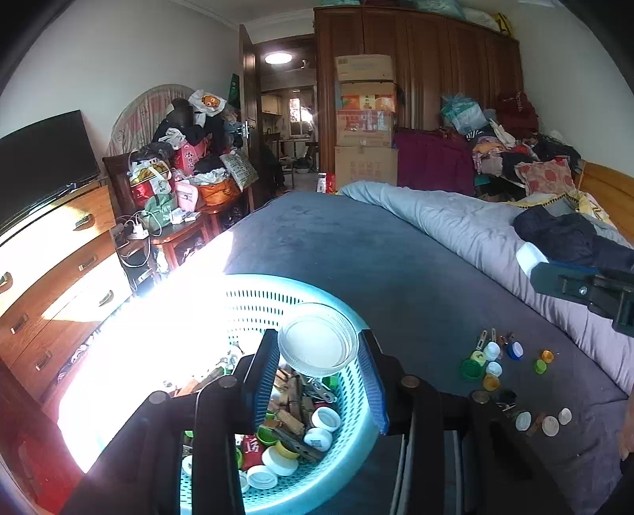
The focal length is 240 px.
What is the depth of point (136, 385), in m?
0.282
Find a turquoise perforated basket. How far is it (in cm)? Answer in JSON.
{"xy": [256, 304], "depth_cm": 40.9}
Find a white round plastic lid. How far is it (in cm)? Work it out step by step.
Pixel: (317, 342)
Opposite edges: (306, 375), (329, 306)
Size in pixels = sqrt((329 - 306)^2 + (375 - 306)^2) = 73 px
Actual size ≈ 3.9 cm
Depth = focal length * actual size / size in pixels = 240 * 3.9 / 73 = 12.8 cm
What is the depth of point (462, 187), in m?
1.532
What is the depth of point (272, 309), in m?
0.405
